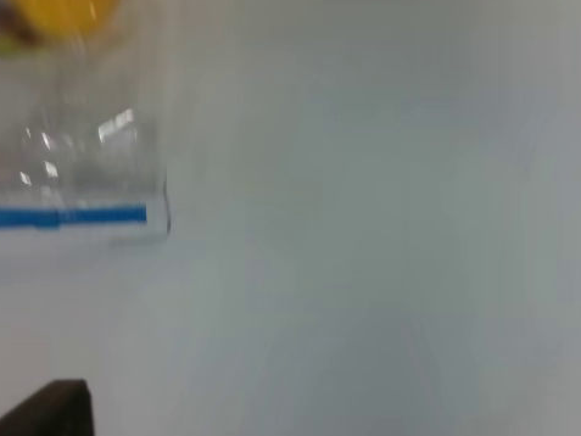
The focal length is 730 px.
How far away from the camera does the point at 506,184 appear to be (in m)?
0.40

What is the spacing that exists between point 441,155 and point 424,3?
0.10m

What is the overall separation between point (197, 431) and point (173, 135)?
0.558ft

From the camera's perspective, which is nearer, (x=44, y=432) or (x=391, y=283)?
(x=44, y=432)

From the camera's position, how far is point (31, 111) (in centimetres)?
45.4

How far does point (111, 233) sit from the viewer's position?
1.400 ft

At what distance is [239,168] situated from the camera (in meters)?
0.43

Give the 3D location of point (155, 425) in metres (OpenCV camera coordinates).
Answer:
(-0.072, 0.112, 0.395)

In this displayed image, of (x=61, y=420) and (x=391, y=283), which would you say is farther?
(x=391, y=283)

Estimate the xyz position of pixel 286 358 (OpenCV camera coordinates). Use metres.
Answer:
(-0.002, 0.075, 0.390)

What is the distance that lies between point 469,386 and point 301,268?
108 millimetres

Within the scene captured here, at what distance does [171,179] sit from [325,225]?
0.314ft

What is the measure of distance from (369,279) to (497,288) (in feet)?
0.22

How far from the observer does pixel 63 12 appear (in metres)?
0.43

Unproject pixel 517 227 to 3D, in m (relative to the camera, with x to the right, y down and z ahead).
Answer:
(0.121, 0.005, 0.389)

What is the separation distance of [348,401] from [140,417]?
113mm

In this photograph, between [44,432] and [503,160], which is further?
[503,160]

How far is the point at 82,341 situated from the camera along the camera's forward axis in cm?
41.3

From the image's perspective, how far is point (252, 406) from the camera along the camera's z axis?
0.39m

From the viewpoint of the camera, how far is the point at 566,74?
411mm

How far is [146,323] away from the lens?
40.9 centimetres
